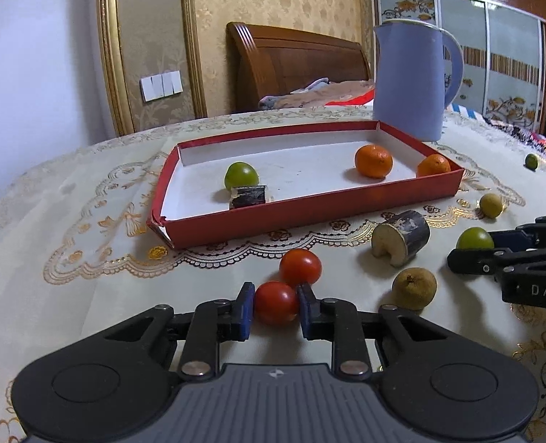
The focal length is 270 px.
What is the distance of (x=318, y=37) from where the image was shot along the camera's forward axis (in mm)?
1561

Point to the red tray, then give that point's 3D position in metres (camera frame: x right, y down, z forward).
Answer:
(314, 210), at (0.035, -0.009, 0.223)

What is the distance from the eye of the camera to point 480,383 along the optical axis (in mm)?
42

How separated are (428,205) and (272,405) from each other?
0.885 ft

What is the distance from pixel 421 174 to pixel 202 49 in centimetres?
111.6

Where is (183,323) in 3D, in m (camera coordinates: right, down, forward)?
(-0.033, 0.038, 0.092)

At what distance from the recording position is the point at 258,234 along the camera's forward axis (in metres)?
0.229

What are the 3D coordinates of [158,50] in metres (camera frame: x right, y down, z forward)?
(-0.428, -0.635, 0.790)

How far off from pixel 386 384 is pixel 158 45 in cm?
110.2

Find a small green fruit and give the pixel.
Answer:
[531,162]

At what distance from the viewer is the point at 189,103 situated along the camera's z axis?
0.998m

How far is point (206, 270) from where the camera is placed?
0.198m

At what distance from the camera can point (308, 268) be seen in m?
0.167

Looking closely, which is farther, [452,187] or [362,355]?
[452,187]

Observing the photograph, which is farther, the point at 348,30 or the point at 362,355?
the point at 348,30

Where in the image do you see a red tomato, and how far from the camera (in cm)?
[275, 303], 13.2 cm

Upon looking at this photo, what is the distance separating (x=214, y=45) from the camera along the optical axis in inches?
40.47

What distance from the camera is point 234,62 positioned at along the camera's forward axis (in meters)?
1.157

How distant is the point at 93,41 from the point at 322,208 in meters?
0.968
